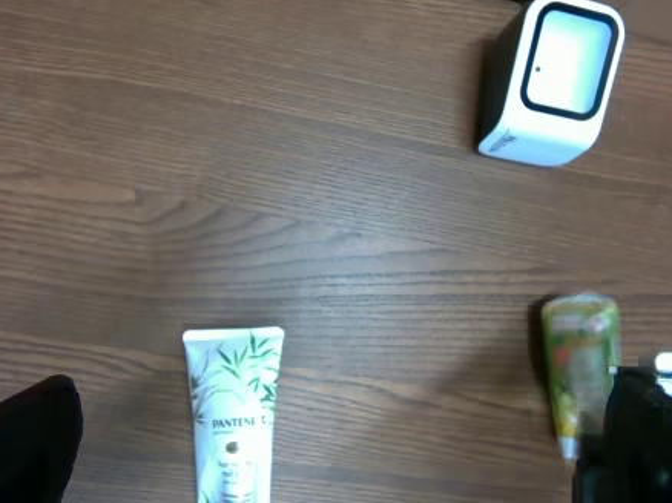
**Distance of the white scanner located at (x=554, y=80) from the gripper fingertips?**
That's about 384 mm.

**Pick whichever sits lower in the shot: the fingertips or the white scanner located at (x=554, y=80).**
In the shot, the fingertips appear lower than the white scanner located at (x=554, y=80).

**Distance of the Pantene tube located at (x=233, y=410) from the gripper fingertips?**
That's about 299 mm.

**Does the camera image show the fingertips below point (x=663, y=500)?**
No.

